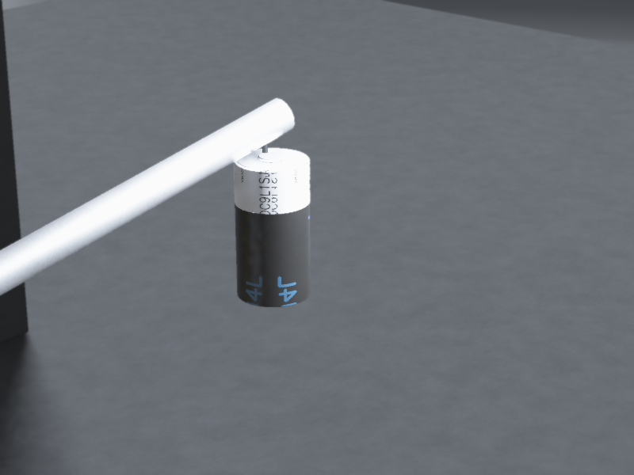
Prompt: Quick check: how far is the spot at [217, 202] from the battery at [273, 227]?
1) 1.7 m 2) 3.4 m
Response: 2)

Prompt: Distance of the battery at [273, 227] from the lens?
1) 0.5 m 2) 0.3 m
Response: 1)

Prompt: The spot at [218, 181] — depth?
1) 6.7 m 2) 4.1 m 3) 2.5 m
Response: 2)

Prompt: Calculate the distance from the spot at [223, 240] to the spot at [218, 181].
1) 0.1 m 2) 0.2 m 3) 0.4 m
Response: 3)

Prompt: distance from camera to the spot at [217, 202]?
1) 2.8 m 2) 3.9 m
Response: 2)

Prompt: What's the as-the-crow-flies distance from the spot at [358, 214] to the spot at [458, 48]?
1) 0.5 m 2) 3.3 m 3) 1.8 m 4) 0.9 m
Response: 3)

